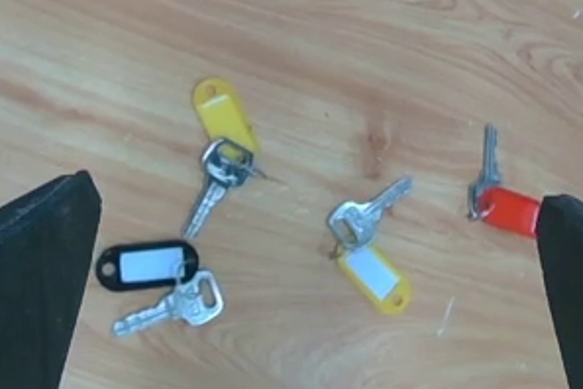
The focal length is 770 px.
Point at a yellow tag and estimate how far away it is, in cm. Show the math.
Position in the image: (368, 268)
Endpoints: (350, 250), (403, 307)
Size in pixels = sqrt((403 - 350)^2 + (307 - 250)^2) = 78 px
Real size: about 4.3 cm
Depth = focal length * real size / size in pixels = 770 * 4.3 / 78 = 42.4 cm
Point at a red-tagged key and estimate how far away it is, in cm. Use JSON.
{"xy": [507, 209], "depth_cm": 43.0}
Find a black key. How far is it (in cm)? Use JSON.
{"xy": [128, 264], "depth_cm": 36.7}
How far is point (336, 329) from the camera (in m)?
0.395
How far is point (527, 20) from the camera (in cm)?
46.0
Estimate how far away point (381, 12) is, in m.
0.433
